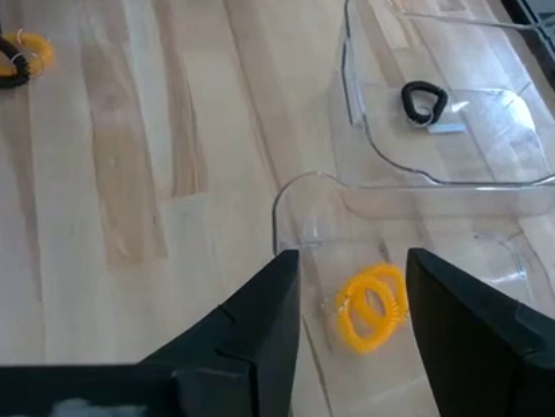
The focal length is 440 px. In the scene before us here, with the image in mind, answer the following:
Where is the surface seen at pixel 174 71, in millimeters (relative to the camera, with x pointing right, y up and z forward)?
(-95, 127, 414)

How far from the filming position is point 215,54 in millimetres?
429

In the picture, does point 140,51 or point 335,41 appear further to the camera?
point 335,41

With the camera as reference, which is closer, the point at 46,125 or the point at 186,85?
the point at 46,125

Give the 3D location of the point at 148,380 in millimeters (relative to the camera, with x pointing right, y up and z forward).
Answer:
(-10, -14, 36)

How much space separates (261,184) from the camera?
1.248ft

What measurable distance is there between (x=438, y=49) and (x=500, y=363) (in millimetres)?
484

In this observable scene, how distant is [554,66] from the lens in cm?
47.3

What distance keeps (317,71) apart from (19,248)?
0.985 feet

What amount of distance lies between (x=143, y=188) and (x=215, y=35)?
0.587 ft

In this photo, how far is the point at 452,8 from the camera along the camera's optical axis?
506 mm

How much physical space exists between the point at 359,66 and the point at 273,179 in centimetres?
16.5

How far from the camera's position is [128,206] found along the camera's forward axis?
35.9cm

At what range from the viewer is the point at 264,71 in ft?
1.41

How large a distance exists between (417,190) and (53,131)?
1.044 feet

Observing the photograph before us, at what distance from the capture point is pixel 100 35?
420mm

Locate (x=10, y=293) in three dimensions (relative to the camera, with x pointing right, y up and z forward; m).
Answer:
(-0.185, -0.059, 0.323)

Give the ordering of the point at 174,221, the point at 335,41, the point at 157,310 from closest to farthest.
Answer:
the point at 157,310, the point at 174,221, the point at 335,41

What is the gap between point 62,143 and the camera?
0.37 metres

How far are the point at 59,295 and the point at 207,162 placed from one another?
0.490 feet

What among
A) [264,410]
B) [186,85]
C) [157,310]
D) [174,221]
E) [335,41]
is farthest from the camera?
[335,41]

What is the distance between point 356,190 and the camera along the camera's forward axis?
0.39 m

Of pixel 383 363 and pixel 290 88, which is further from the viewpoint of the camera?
pixel 290 88
